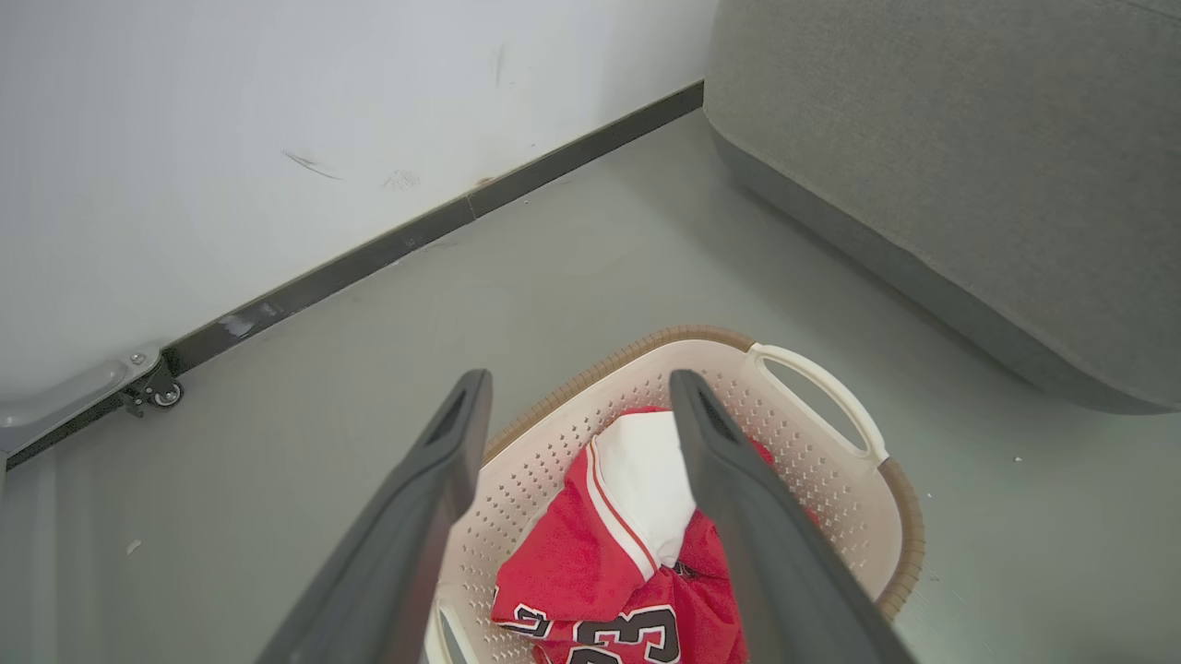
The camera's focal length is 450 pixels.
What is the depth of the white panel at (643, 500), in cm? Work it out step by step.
Physical size: about 12.0 cm
Edge pixels: (622, 415), (659, 566)
Size in the image = sqrt((659 - 622)^2 + (566 - 415)^2) = 155 px
Depth = focal length * physical size / size in the image = 450 * 12.0 / 155 = 34.8 cm
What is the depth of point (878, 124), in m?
0.39
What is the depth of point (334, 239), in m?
0.62
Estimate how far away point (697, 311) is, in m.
0.57
